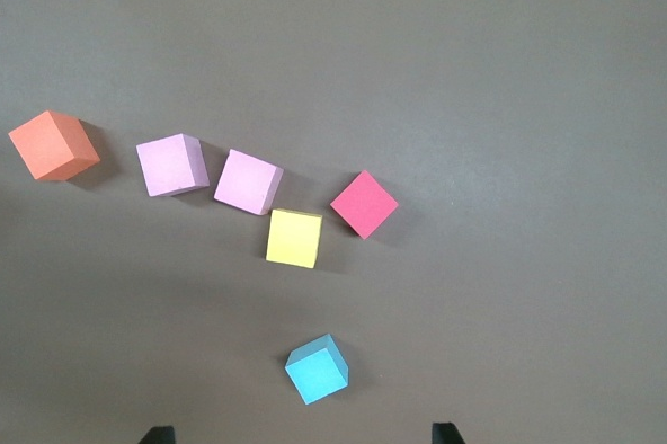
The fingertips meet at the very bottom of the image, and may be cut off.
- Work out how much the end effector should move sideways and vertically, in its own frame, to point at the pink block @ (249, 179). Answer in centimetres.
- It's 8.7 centimetres to the left and 12.7 centimetres up.
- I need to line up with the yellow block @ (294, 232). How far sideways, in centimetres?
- Approximately 3.4 centimetres to the left.
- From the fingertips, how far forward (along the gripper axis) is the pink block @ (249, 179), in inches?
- About 14.9 inches along the axis.
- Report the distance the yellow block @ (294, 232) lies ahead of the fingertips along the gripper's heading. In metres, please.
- 0.378 metres from the fingertips.
